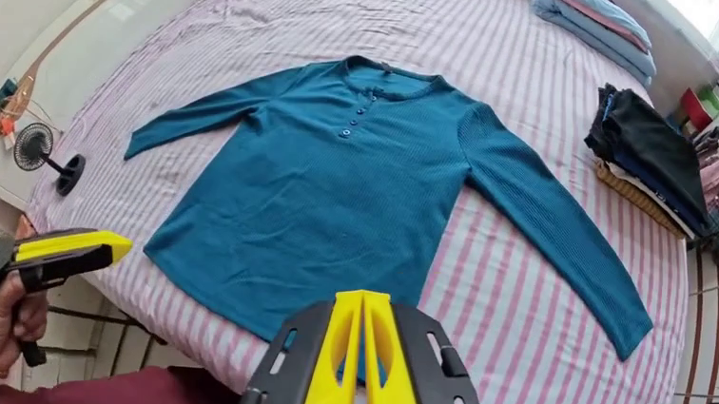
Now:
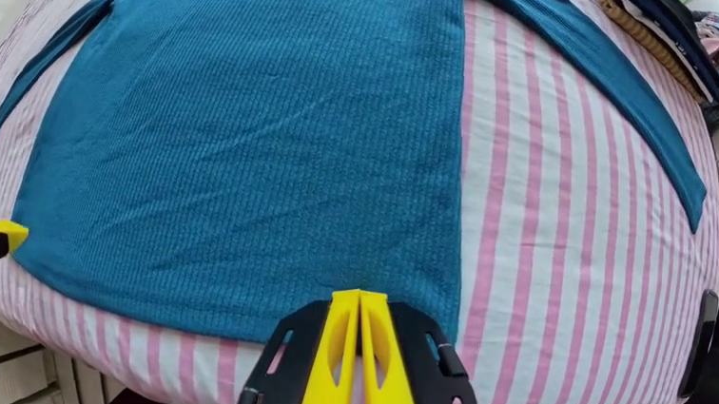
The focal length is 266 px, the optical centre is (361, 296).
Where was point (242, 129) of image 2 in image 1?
[328, 268]
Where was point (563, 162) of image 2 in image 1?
[487, 310]
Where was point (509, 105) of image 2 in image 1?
[460, 276]
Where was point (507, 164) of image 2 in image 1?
[447, 311]
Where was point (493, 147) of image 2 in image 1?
[441, 300]
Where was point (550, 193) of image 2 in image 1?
[471, 328]
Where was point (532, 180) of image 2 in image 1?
[461, 320]
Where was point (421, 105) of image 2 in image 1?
[411, 275]
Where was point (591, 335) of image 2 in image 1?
out of view
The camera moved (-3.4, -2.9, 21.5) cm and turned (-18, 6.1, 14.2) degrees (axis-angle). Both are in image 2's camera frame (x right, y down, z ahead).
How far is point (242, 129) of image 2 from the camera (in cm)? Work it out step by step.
In image 1: (328, 268)
Lens distortion: too large to triangulate
Estimated depth ≈ 15.7 cm
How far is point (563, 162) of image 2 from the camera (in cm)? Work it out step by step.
In image 1: (487, 310)
Lens distortion: too large to triangulate
Estimated depth ≈ 17.0 cm
